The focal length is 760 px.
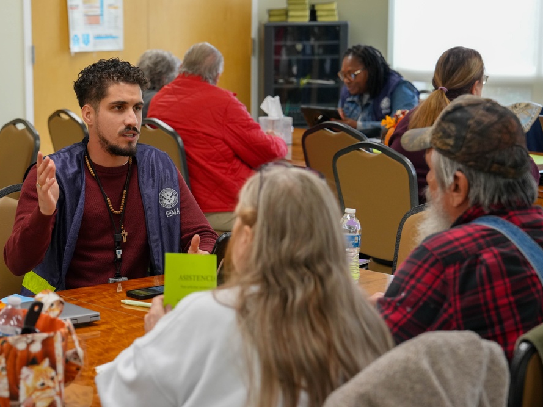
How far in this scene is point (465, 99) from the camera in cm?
155

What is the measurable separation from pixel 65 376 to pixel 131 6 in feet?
18.8

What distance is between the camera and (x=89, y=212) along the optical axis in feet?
7.99

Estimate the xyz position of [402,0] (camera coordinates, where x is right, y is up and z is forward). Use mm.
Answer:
(1261, 1947, 7261)

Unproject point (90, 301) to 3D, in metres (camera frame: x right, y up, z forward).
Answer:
(-0.48, -0.26, 2.02)

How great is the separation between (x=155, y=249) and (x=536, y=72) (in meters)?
4.78

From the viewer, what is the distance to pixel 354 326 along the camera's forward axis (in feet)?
3.77

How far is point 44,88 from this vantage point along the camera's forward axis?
20.0 ft

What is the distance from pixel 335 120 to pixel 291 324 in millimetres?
3972

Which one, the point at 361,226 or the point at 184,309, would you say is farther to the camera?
the point at 361,226

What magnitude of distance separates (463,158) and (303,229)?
49 cm

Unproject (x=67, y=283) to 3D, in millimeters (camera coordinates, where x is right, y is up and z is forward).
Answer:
(-661, -259, 2458)

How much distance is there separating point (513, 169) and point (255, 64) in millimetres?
6502

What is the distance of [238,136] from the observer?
4.09 metres

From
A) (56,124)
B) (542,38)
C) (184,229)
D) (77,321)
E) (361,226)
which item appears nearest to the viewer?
(77,321)

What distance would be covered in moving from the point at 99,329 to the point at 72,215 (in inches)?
28.5

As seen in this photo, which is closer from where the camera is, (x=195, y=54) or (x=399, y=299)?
(x=399, y=299)

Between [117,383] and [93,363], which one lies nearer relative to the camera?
[117,383]

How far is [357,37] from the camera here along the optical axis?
25.2 ft

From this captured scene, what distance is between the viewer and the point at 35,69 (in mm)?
6021

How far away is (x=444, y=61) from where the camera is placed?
140 inches

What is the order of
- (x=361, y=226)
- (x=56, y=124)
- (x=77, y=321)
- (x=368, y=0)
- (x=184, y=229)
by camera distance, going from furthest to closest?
1. (x=368, y=0)
2. (x=56, y=124)
3. (x=361, y=226)
4. (x=184, y=229)
5. (x=77, y=321)

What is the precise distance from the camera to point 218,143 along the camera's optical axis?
13.4 feet
